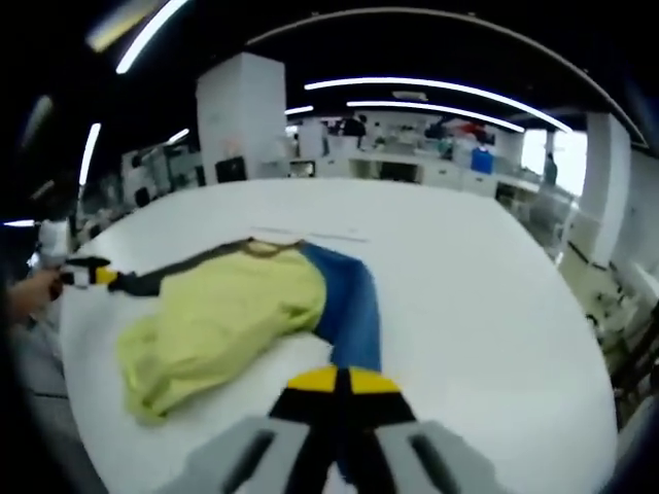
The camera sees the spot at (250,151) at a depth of 238 centimetres.
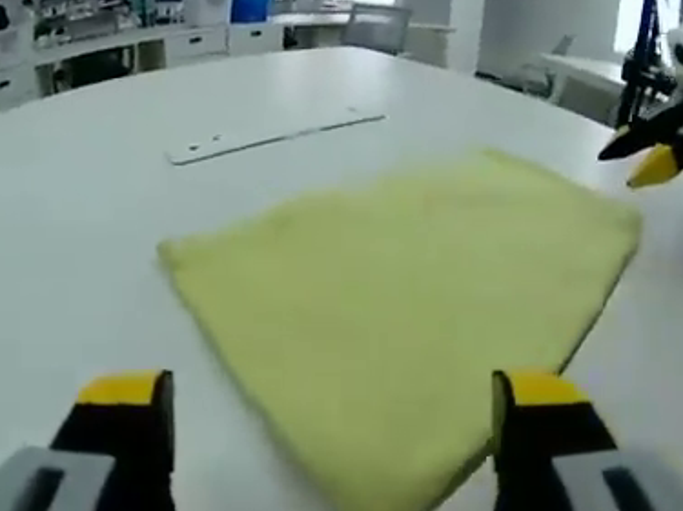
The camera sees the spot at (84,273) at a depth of 23 centimetres.
